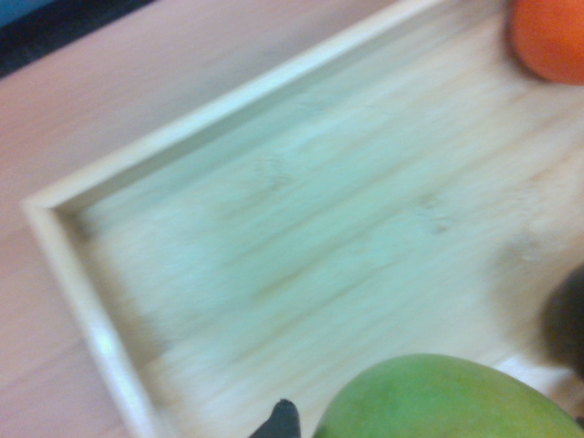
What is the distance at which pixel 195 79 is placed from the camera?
26.2 cm

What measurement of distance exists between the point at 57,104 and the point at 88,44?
3.2 cm

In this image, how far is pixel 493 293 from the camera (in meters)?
0.252

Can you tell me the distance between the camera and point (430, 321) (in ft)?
0.810

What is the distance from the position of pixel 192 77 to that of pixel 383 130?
93mm

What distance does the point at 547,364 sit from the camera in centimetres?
25.1

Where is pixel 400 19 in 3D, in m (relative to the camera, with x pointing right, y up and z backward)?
(0.046, 0.084, -0.242)

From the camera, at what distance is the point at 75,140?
25.1 cm

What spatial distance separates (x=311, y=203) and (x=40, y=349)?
0.130 m

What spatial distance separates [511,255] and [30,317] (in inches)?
8.37

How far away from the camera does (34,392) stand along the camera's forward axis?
0.231 m

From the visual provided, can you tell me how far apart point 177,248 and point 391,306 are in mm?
98

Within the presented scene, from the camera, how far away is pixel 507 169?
0.857 ft

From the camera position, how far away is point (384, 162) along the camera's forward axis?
0.838 ft

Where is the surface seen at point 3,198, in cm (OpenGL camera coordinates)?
(-12.6, 0.7, -24.4)

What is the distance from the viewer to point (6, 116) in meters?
0.250

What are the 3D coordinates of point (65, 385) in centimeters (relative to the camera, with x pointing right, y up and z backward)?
(-9.5, -7.2, -23.2)

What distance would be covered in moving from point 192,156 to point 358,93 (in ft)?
0.269
